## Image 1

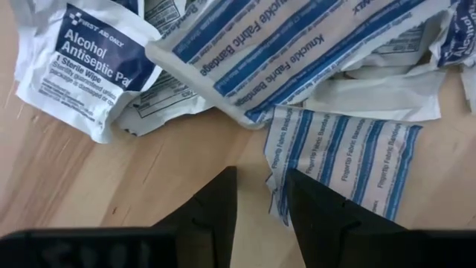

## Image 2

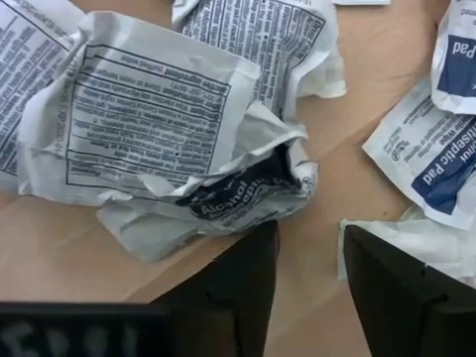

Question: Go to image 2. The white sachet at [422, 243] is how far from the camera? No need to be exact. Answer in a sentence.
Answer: It's roughly 4 in from the lens.

